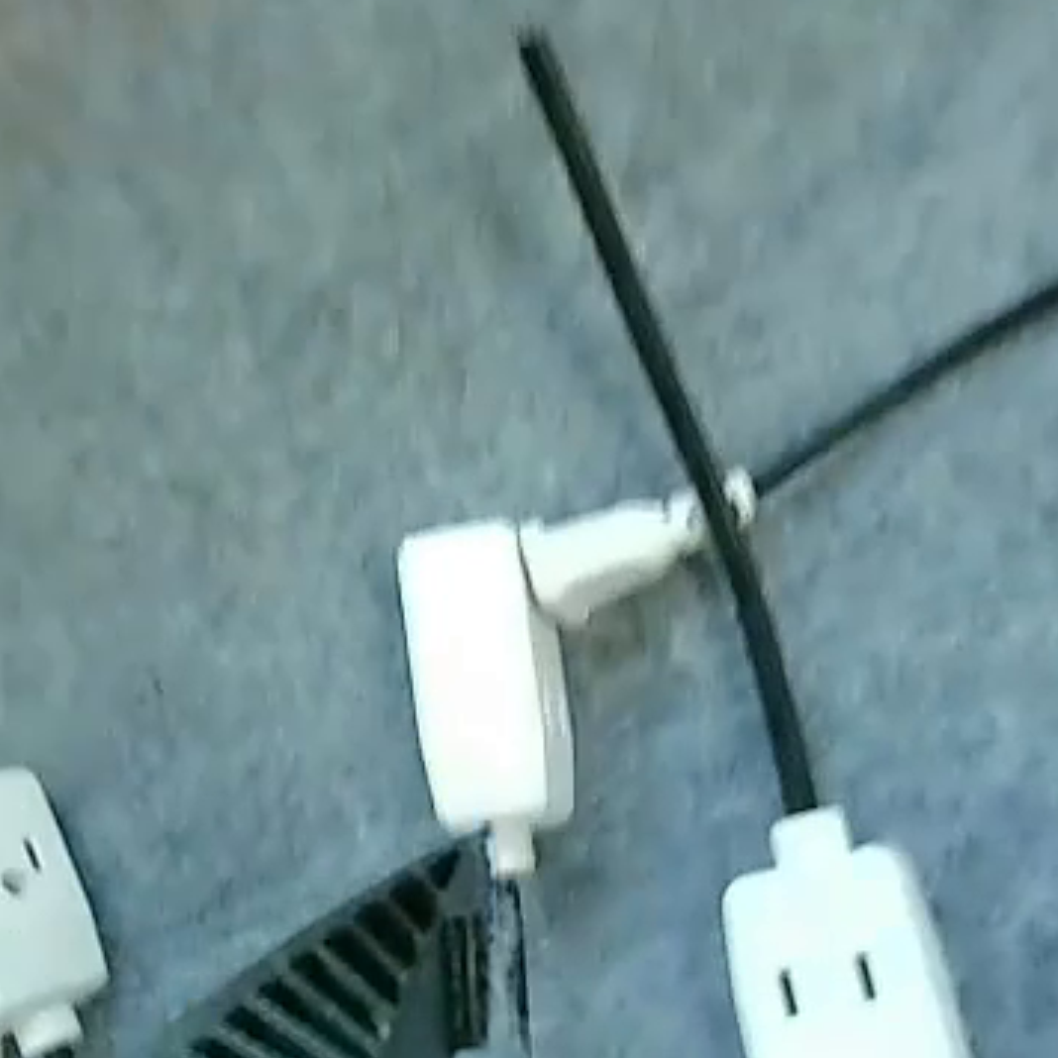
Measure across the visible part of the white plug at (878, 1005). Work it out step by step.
True size ≈ 3.3 cm
Endpoints: (744, 1036), (952, 989)
Apparent size = sqrt((952 - 744)^2 + (1036 - 989)^2) = 213 px
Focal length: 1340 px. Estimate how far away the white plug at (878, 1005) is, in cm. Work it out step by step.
Distance = focal length * true size / apparent size = 1340 * 3.3 / 213 = 20.8 cm
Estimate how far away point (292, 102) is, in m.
0.320
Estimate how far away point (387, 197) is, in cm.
31.1
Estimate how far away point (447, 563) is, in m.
0.246
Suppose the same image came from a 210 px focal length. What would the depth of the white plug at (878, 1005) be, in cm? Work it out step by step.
Distance = focal length * true size / apparent size = 210 * 3.3 / 213 = 3.3 cm
